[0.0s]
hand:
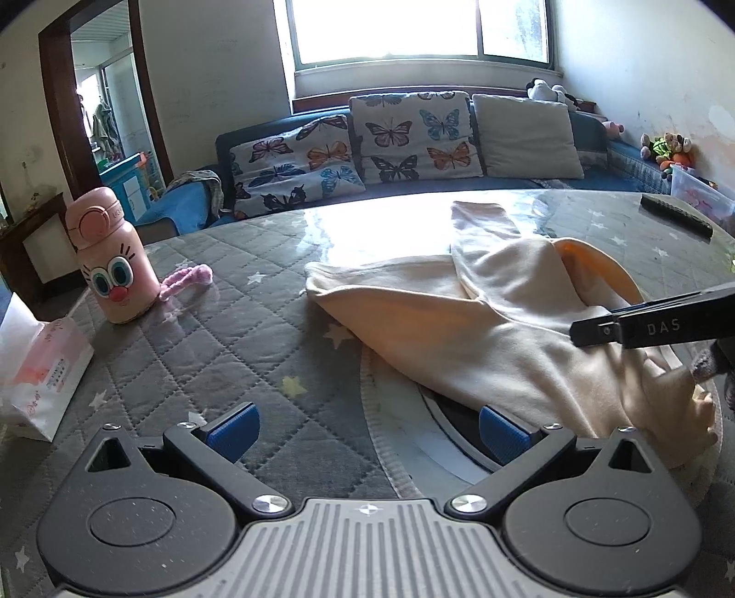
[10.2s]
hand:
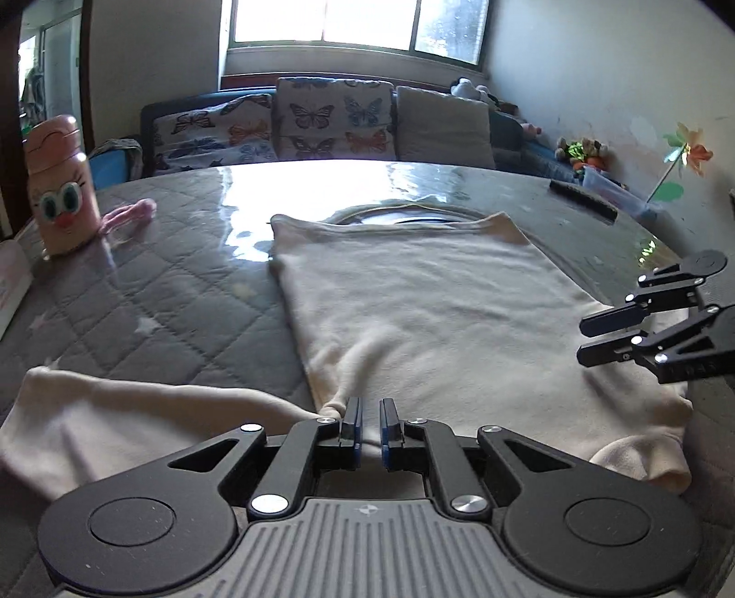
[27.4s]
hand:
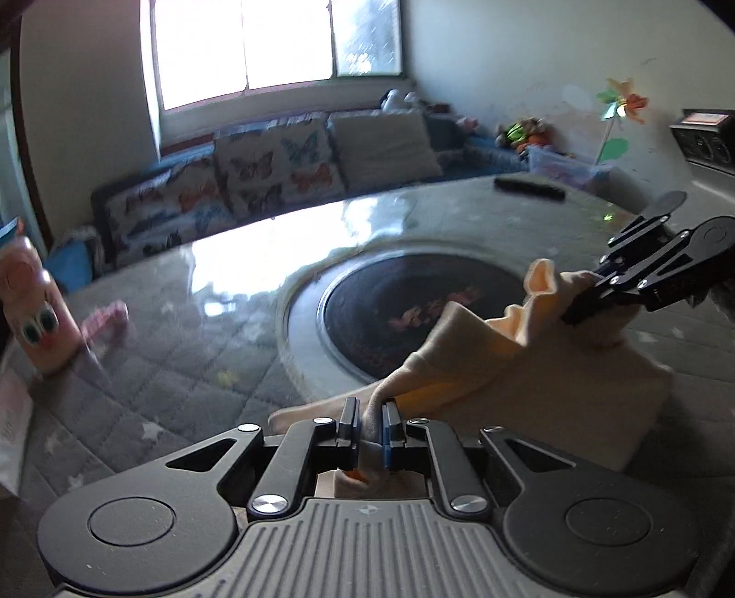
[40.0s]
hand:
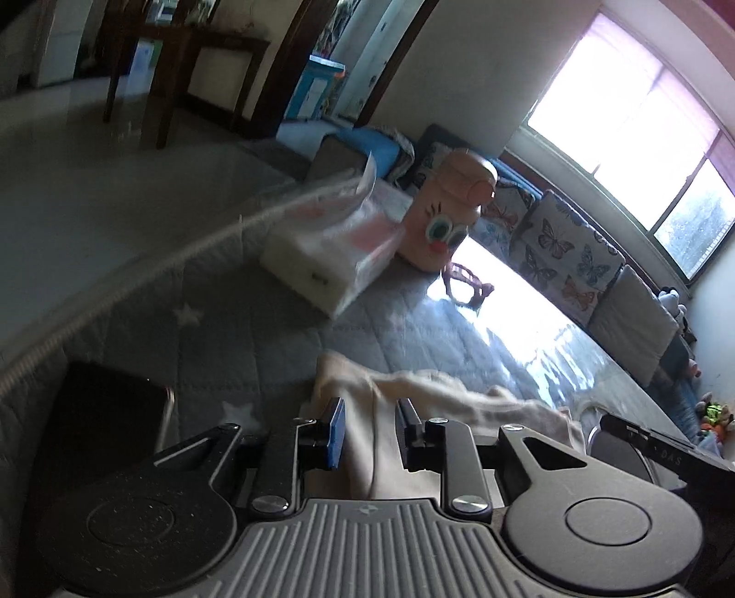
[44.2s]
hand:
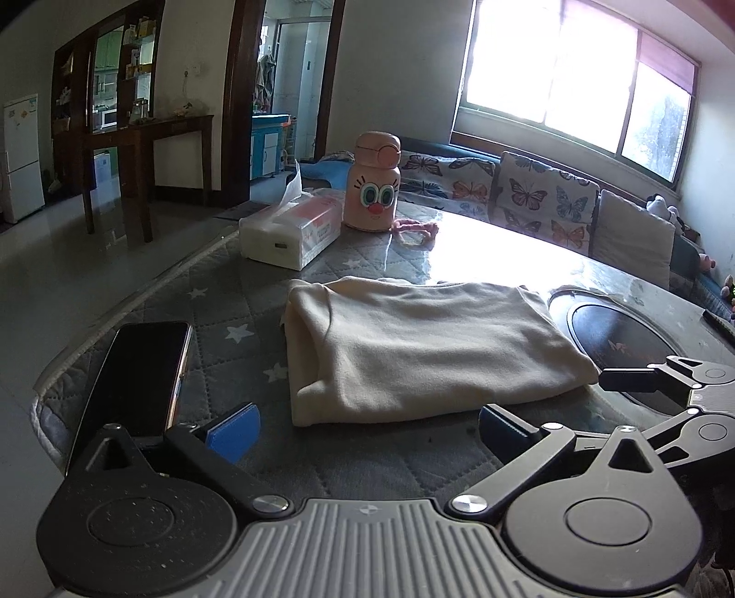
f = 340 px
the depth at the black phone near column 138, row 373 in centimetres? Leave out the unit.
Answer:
21.5
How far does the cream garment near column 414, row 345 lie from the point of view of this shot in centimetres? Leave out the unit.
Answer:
27.0
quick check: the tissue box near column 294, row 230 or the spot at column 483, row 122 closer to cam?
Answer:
tissue box near column 294, row 230
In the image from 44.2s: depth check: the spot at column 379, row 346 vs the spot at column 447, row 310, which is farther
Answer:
spot at column 447, row 310
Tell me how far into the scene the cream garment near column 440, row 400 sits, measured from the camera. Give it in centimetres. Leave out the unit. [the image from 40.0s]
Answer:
24.7
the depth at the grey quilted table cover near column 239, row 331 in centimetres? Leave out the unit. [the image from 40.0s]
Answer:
24.1
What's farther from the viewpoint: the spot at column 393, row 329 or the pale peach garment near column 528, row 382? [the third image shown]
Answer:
spot at column 393, row 329
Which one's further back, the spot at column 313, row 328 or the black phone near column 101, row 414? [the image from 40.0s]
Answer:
spot at column 313, row 328
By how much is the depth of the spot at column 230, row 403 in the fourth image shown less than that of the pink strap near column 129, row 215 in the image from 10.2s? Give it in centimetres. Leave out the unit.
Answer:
17.2
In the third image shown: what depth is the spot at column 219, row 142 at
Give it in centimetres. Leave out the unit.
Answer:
144.3
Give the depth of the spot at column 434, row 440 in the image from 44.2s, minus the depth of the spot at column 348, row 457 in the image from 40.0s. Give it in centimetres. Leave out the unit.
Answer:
4.2
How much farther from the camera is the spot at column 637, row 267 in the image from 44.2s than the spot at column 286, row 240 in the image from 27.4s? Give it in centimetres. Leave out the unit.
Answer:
107.8
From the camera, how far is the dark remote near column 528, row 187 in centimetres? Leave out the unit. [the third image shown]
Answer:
64.5
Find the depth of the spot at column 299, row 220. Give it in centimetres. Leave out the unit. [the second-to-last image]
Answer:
27.7
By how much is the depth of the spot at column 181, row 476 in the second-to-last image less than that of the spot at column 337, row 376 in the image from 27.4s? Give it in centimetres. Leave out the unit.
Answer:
19.8
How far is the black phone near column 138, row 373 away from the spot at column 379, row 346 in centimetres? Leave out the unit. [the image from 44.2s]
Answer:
19.1
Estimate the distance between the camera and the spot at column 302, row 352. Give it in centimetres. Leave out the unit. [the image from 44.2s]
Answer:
26.2
